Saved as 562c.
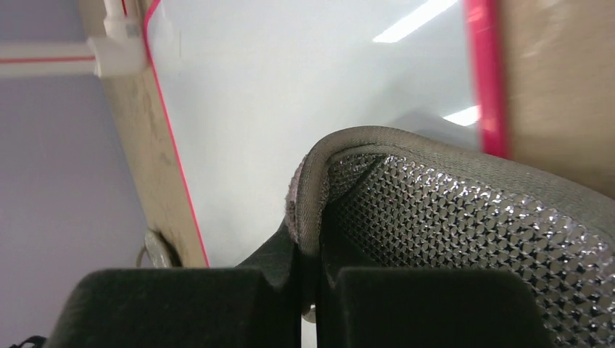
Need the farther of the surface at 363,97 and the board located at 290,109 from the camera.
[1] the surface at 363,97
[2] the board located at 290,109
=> [2] the board located at 290,109
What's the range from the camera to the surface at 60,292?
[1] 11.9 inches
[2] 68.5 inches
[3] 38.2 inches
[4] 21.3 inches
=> [4] 21.3 inches
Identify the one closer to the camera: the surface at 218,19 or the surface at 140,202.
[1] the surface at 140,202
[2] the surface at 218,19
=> [2] the surface at 218,19
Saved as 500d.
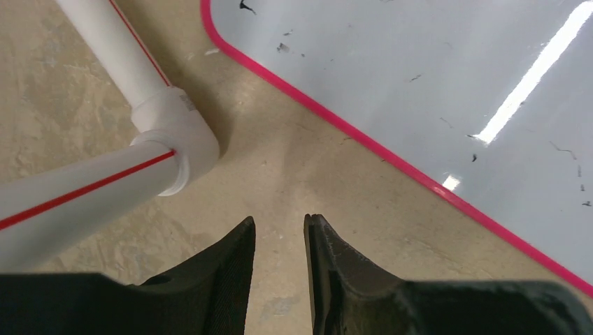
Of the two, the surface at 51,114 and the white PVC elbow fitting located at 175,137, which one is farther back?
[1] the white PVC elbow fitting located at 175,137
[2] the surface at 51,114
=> [2] the surface at 51,114
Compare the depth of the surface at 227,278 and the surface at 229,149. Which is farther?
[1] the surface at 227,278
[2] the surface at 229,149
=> [2] the surface at 229,149
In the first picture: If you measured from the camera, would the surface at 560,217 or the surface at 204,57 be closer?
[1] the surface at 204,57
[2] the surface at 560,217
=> [2] the surface at 560,217
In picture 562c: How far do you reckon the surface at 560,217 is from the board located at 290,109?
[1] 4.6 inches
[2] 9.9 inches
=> [1] 4.6 inches
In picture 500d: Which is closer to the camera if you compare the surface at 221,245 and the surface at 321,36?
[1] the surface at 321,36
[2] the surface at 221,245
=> [2] the surface at 221,245
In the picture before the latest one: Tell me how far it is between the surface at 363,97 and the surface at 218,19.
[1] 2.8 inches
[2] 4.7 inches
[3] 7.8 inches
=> [2] 4.7 inches
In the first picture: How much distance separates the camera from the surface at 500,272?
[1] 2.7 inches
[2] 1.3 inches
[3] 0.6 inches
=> [2] 1.3 inches
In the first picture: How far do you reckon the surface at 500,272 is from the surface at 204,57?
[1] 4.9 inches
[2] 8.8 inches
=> [2] 8.8 inches
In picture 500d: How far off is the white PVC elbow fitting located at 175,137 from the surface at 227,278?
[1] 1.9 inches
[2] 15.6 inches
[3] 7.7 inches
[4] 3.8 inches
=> [4] 3.8 inches
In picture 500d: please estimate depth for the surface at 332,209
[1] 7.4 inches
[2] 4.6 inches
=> [1] 7.4 inches
